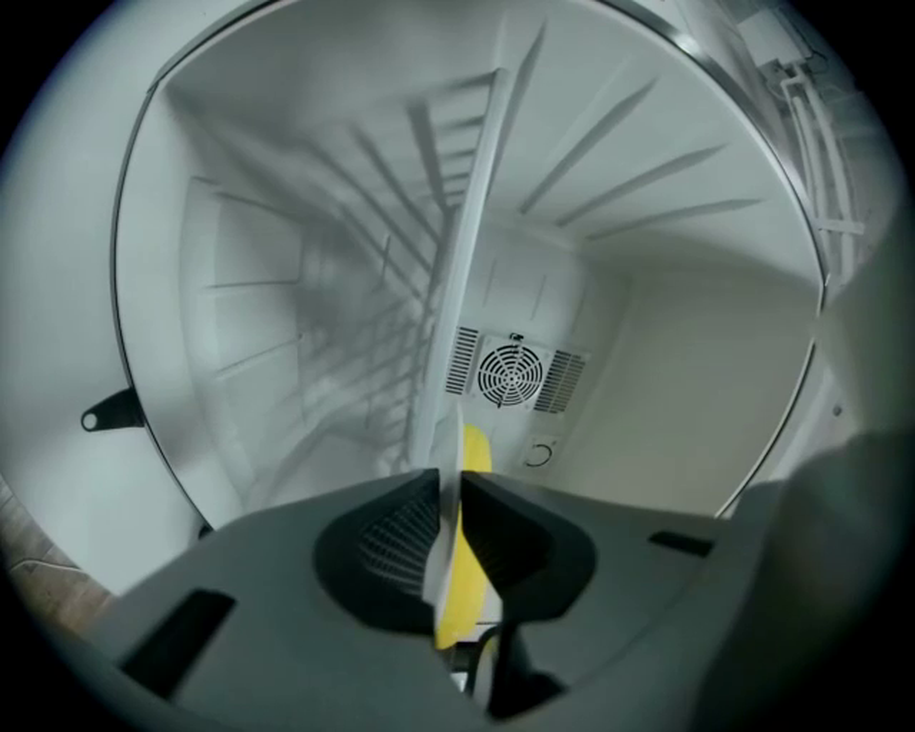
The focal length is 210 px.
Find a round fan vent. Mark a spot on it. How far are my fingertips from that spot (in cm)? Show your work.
Where the fingertips would meet: pixel (472, 465), depth: about 11.0 cm
Round fan vent: pixel (509, 378), depth: about 25.7 cm
Ahead = object depth - fingertip depth = 25.7 - 11.0 = 14.7 cm
Right of the fingertips: about 5.5 cm
Down from the fingertips: about -4.0 cm
Total distance = sqrt(ahead^2 + right^2 + down^2) = sqrt(14.7^2 + 5.5^2 + (-4.0)^2) = 16.2 cm
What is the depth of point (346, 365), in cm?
26.4
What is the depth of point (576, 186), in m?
0.108
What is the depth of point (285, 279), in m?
0.166
